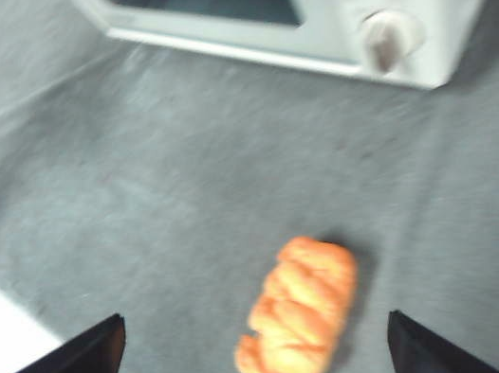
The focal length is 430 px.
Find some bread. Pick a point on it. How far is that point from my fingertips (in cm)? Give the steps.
Where the fingertips would meet: pixel (259, 326), depth ≈ 12.3 cm
Bread: pixel (301, 313), depth ≈ 27.6 cm
Forward = object depth - fingertip depth = 27.6 - 12.3 = 15.3 cm
Right of the fingertips ≈ 2.8 cm
Down from the fingertips ≈ 2.9 cm
Distance = √(forward² + right² + down²) = √(15.3² + 2.8² + 2.9²) = 15.8 cm
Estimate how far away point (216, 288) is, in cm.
34.7
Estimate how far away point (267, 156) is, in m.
0.371
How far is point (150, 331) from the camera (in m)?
0.357
